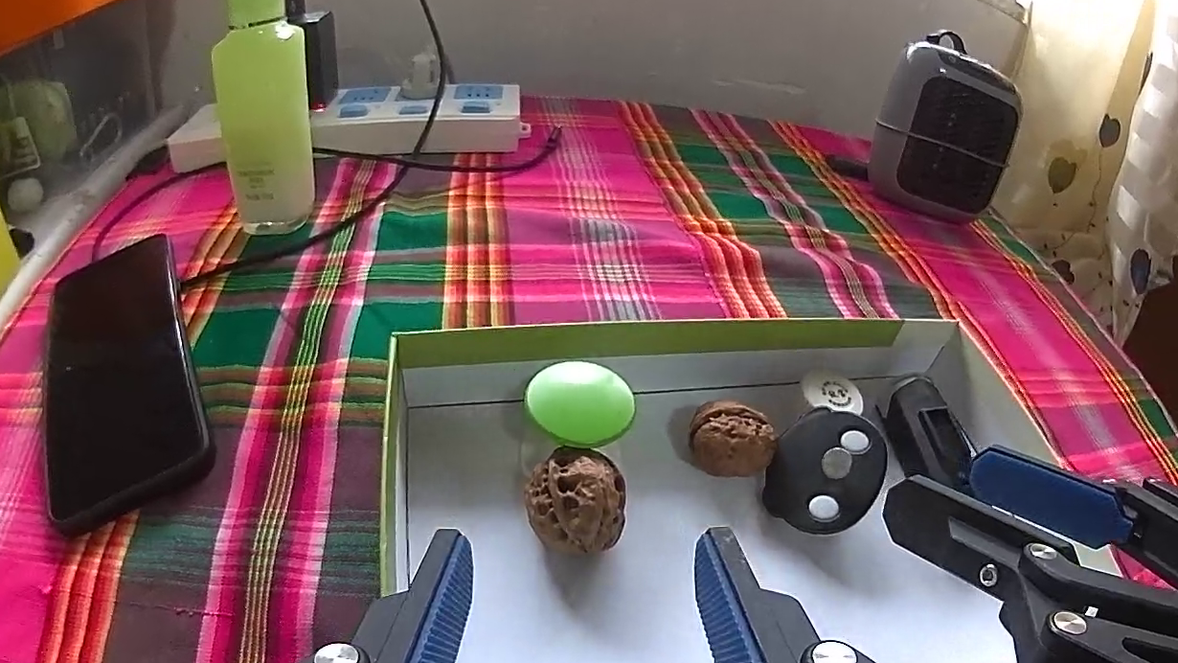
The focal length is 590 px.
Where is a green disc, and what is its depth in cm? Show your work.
Position in the image: (579, 401)
Edges: (526, 404), (634, 404)
Size in pixels = 634 − 526 = 108 px
Real size ≈ 3.2 cm
Depth = focal length × real size ÷ size in pixels = 590 × 3.2 ÷ 108 = 17.5 cm
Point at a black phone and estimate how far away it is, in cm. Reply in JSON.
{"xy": [127, 427], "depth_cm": 17.0}
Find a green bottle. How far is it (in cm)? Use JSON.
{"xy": [260, 59], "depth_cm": 21.2}
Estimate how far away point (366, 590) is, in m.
0.157
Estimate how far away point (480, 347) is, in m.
0.190
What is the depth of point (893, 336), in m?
0.224
